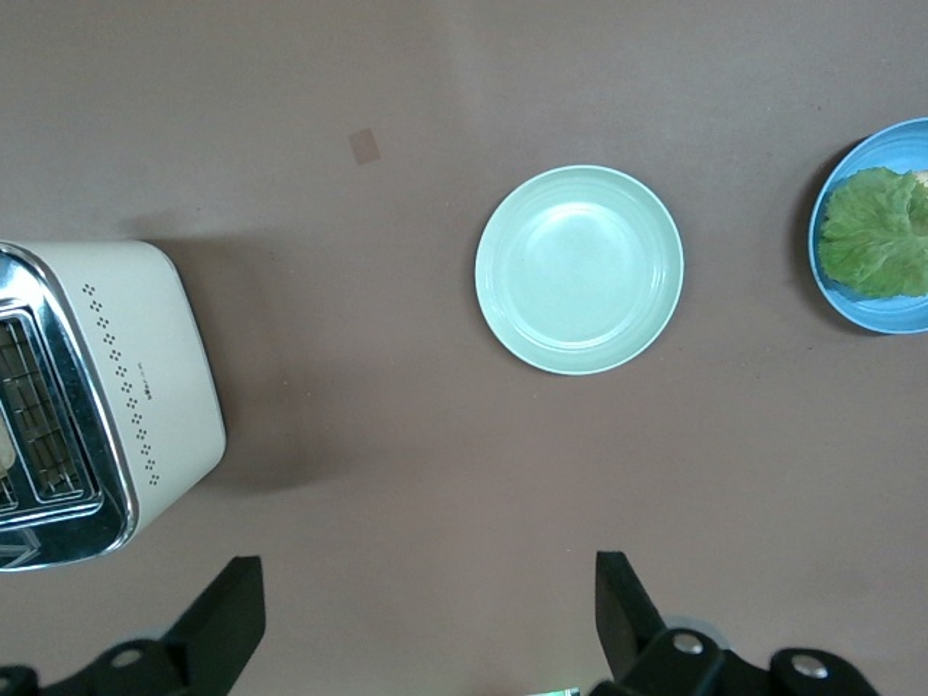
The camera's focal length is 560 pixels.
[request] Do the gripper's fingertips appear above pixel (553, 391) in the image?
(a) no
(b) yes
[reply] a
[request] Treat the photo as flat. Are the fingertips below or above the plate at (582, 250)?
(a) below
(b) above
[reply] a
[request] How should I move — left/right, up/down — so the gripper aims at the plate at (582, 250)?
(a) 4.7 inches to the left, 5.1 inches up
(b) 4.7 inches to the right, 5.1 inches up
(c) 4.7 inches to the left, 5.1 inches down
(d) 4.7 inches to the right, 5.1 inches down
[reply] b
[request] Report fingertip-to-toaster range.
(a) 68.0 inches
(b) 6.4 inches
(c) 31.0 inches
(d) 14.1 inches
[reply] d
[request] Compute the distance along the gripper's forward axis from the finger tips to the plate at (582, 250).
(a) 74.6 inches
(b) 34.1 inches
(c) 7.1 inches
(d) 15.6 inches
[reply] d
